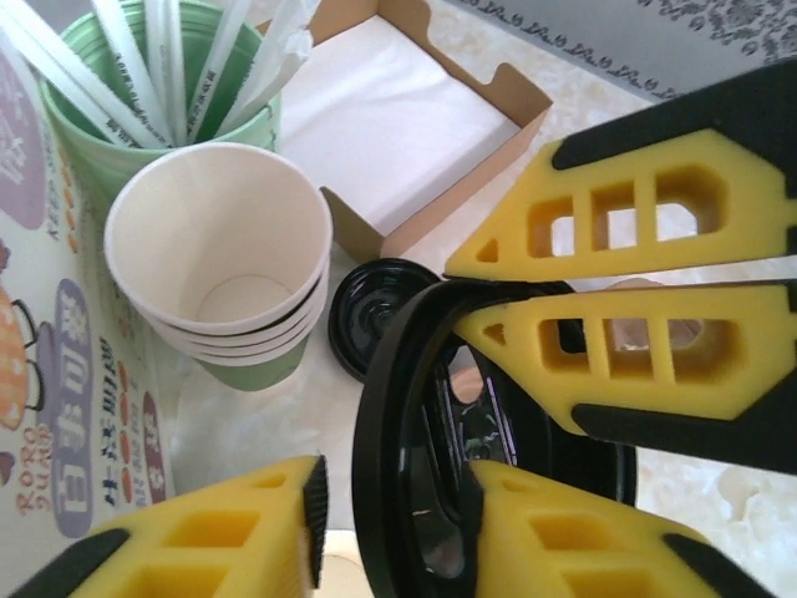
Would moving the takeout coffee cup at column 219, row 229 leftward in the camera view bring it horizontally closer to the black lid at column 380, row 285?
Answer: no
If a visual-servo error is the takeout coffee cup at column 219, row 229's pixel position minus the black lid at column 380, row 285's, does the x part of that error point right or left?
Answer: left
